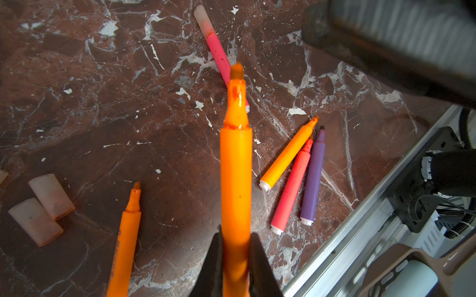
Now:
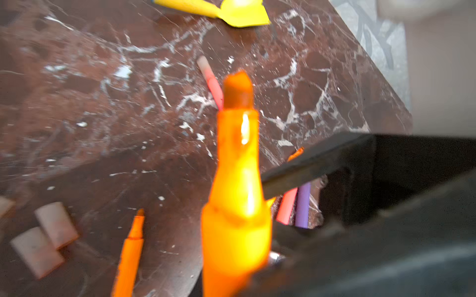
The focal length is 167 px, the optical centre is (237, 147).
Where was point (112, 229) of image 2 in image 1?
[109, 201]
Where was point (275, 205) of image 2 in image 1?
[282, 179]
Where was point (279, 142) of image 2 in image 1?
[290, 111]
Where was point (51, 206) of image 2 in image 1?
[45, 178]
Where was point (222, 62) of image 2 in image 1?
[224, 13]
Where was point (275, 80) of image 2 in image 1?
[289, 35]
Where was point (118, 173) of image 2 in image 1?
[111, 144]
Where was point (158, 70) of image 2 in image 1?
[148, 26]
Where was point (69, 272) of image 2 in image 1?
[70, 241]
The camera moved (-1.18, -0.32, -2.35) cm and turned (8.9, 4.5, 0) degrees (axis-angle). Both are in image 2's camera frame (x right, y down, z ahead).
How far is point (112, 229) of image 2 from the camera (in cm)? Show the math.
In image 1: (109, 201)
Lens distortion: small, but non-square pixels can throw off triangulation
Depth ≈ 16.5 cm
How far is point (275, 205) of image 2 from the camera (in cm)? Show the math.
In image 1: (282, 179)
Lens distortion: small
Without the rotation = (282, 179) rotated by (-8.9, -4.5, 0) degrees = (270, 206)
Disparity in x = 270 - 275 = -5 px, too small to triangulate
Depth ≈ 22.9 cm
